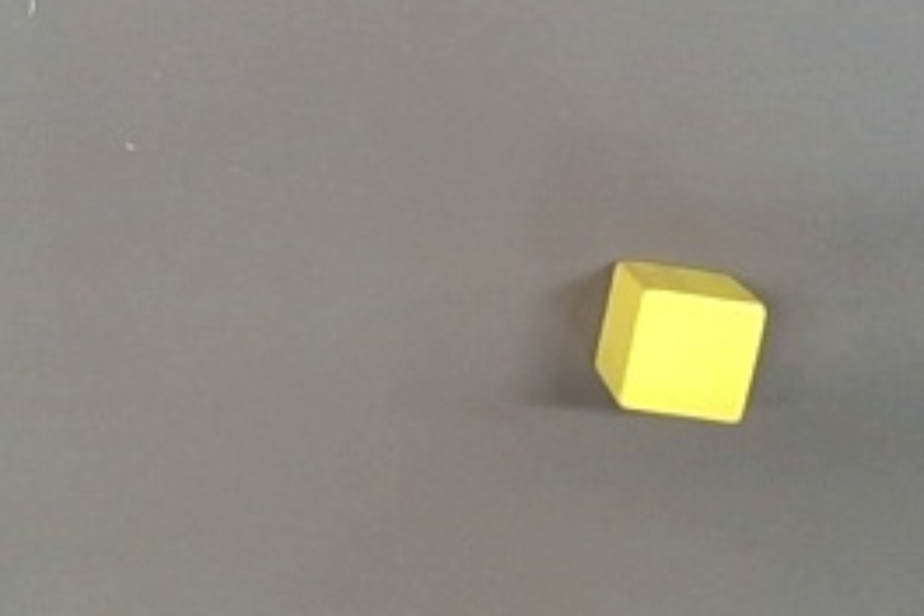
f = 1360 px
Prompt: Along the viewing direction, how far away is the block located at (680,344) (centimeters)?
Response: 51.1 centimeters

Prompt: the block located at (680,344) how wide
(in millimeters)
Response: 65 millimeters

